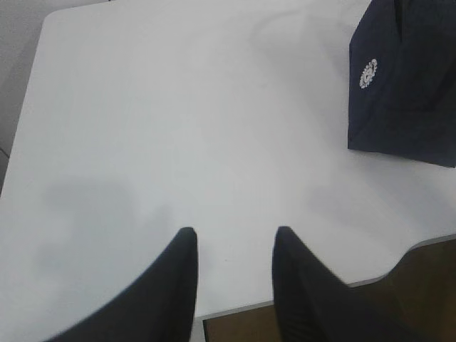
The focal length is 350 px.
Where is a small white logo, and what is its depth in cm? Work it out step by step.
Pixel: (369, 71)
Edge pixels: (361, 88), (375, 59)
Apparent span = sqrt((375 - 361)^2 + (88 - 59)^2) = 32 px
True span: about 3.7 cm
Distance = focal length * true span / apparent span = 350 * 3.7 / 32 = 40.5 cm
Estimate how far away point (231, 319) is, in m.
0.326
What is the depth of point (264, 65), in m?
0.541
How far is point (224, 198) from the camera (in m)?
0.396
